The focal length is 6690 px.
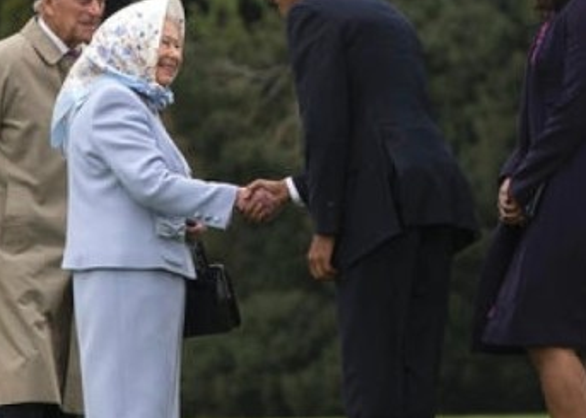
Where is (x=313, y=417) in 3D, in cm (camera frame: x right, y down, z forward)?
(18, 182, 5844)

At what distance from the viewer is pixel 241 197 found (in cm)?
1909

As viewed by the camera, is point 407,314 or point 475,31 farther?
point 475,31

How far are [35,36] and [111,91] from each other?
1.60 metres

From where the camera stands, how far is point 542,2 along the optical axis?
62.4ft

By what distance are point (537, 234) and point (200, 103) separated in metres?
40.1

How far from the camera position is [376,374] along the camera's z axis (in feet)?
61.7

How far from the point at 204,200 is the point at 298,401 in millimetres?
39853

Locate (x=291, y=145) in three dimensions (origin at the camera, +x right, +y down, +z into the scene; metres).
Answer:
(-0.01, -0.55, 57.97)

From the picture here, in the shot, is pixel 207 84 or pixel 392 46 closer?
pixel 392 46

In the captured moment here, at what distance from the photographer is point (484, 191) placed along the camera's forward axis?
55.9 m

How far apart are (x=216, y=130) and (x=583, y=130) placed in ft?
131

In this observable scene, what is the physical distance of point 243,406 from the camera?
2377 inches

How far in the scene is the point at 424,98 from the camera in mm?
18938

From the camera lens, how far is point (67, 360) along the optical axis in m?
20.3

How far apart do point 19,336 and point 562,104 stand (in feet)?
7.14

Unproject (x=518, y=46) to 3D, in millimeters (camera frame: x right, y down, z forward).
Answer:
(1917, -1379, 56877)

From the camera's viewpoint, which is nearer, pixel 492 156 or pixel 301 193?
pixel 301 193

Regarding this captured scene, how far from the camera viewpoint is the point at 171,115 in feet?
194

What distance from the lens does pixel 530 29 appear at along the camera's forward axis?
56.8 m

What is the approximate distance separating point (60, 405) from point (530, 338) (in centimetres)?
201
